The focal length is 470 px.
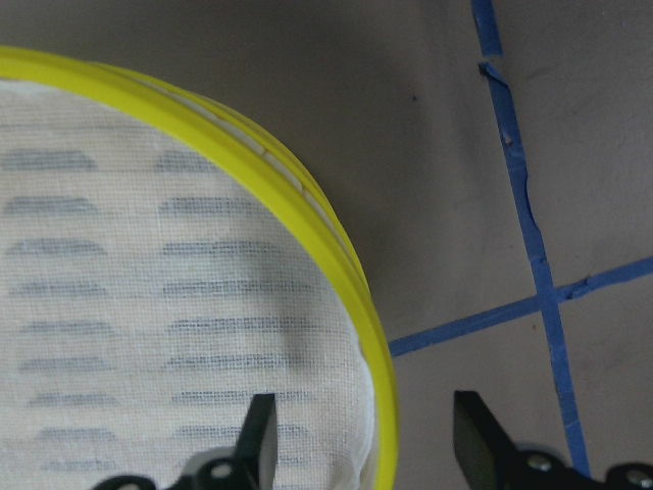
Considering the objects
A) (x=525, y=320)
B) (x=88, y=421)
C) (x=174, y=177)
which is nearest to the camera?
(x=174, y=177)

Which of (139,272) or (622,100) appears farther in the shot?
(622,100)

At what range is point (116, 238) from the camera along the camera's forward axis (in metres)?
0.158

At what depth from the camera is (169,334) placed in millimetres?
167

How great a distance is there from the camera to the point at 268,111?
0.234 metres

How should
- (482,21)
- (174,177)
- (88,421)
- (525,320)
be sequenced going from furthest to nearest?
1. (525,320)
2. (482,21)
3. (88,421)
4. (174,177)

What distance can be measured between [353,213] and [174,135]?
14.2cm

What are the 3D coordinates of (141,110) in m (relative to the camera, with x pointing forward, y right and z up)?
(0.114, -0.045, 0.032)

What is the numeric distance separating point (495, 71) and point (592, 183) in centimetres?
8.0

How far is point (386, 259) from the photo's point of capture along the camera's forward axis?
0.839 feet

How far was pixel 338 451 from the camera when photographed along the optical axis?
17.7 cm

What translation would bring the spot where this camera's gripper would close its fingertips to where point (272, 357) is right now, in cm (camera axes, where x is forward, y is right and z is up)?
(1.0, -3.2, 1.7)

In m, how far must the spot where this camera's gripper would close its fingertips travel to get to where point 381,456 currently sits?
0.019

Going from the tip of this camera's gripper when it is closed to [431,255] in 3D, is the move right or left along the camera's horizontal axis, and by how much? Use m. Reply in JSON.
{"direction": "right", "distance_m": 0.044}

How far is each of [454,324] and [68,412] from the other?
0.191 metres

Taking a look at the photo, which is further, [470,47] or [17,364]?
[470,47]

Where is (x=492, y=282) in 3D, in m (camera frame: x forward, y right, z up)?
(0.262, 0.090, -0.021)

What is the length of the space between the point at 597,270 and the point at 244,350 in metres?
0.205

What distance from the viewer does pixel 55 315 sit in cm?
16.3

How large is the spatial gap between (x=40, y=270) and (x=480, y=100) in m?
0.207

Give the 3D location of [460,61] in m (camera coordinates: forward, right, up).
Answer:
(0.233, 0.065, 0.090)

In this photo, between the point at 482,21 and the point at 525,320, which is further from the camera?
the point at 525,320

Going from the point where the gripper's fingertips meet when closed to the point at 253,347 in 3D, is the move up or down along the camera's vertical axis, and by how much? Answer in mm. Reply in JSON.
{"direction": "up", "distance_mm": 21}

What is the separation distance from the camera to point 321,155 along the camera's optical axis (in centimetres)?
24.1

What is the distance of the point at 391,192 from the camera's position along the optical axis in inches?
9.73

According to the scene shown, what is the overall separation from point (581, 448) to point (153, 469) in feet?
0.827

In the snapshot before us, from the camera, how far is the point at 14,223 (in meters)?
0.154
